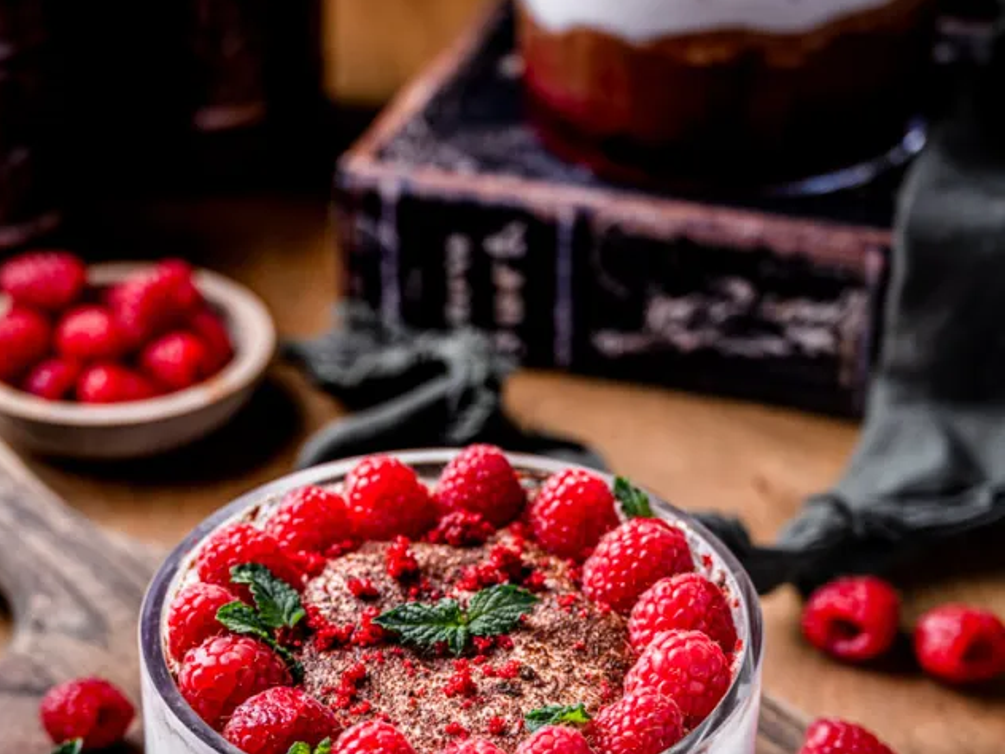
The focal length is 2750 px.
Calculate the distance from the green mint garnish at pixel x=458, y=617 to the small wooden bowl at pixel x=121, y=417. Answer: About 19.8 centimetres.
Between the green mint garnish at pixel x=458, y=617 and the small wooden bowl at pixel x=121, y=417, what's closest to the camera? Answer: The green mint garnish is nearer.
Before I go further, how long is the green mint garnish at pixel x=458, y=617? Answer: It's 2.8 centimetres long.
